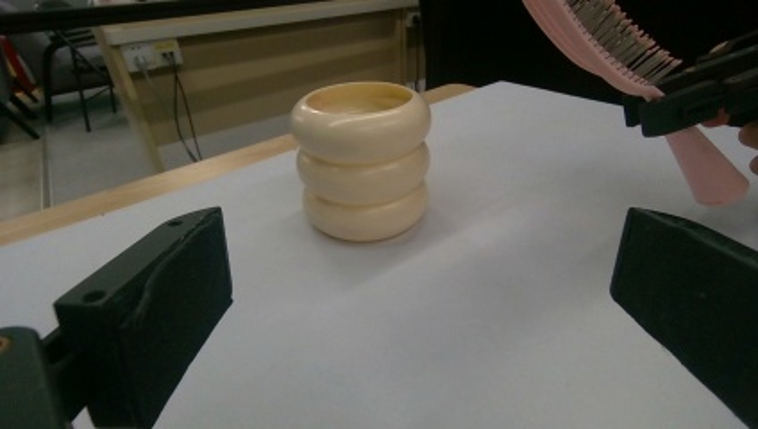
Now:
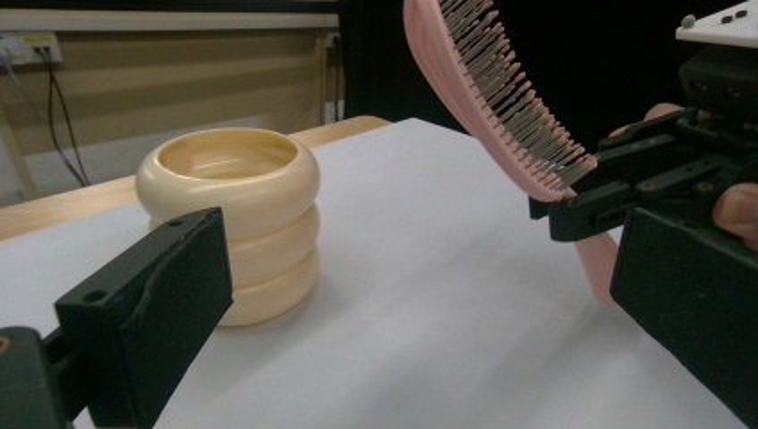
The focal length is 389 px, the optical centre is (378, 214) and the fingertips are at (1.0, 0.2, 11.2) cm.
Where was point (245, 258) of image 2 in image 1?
[368, 182]
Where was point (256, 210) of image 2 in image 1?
[379, 140]
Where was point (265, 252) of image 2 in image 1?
[385, 178]
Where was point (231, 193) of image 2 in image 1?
[361, 126]
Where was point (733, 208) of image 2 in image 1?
out of view
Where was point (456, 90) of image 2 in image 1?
[561, 22]
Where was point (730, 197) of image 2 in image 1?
out of view
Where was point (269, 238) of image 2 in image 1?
[388, 166]
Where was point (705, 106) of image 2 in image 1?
out of view
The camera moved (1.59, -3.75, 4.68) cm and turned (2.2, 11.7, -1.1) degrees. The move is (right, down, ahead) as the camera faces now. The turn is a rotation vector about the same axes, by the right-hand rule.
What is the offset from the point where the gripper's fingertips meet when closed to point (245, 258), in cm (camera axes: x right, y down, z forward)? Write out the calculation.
In image 1: (368, 182)
Lens distortion: small
Corrected for the turn = (368, 182) rotated by (-2.2, -11.7, 1.1) degrees = (288, 195)
Disparity in y = 195 - 258 = -63 px
Pixels from centre = 195 - 214 = -19 px
Depth = (focal length × move down - pixels from centre × move ahead) / disparity = (389 × (-3.75) - (-19) × 4.68) / (-63) = (-1458.75 - (-88.92)) / (-63) = -1369.83 / (-63) = 21.7 cm
Right of the camera = (x - centre x) × depth / focal length = (245 - 378) × 21.7 / 389 = -7.4 cm
Down from the camera = (y - centre y) × depth / focal length = (258 - 214) × 21.7 / 389 = 2.5 cm
Offset = (right, down, depth) - fingertips = (-7.4, 2.5, 21.7) - (1.0, 0.2, 11.2) = (-8.4, 2.3, 10.5) cm
Between the fingers? no
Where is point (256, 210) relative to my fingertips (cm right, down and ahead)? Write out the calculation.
In image 1: (379, 140)
Lens distortion: small
Corrected for the turn = (379, 140) rotated by (-2.2, -11.7, 1.1) degrees = (300, 153)
Disparity in y = 153 - 210 = -57 px
Pixels from centre = 153 - 214 = -61 px
Depth = (focal length × move down - pixels from centre × move ahead) / disparity = (389 × (-3.75) - (-61) × 4.68) / (-57) = (-1458.75 - (-285.48)) / (-57) = -1173.27 / (-57) = 20.6 cm
Right of the camera = (x - centre x) × depth / focal length = (256 - 378) × 20.6 / 389 = -6.5 cm
Down from the camera = (y - centre y) × depth / focal length = (210 - 214) × 20.6 / 389 = -0.2 cm
Offset = (right, down, depth) - fingertips = (-6.5, -0.2, 20.6) - (1.0, 0.2, 11.2) = (-7.5, -0.4, 9.4) cm
Between the fingers? no
